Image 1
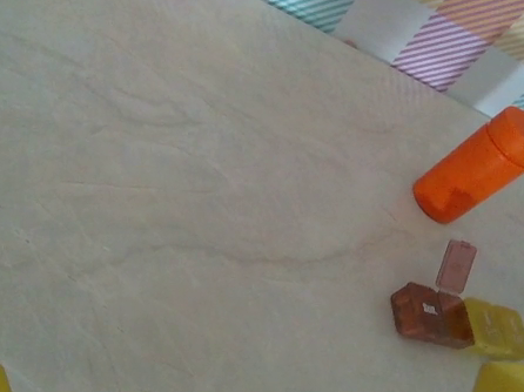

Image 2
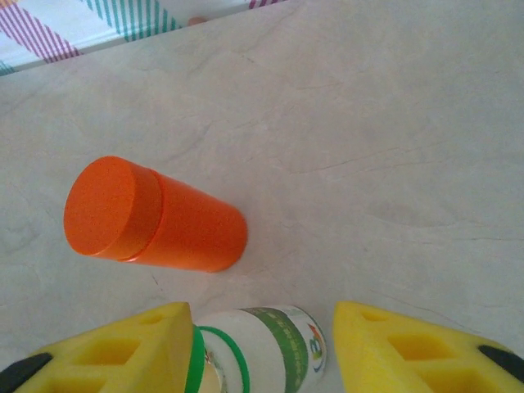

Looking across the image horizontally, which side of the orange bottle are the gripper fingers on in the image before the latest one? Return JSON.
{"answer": "left"}
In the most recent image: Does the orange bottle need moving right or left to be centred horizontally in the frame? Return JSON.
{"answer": "right"}
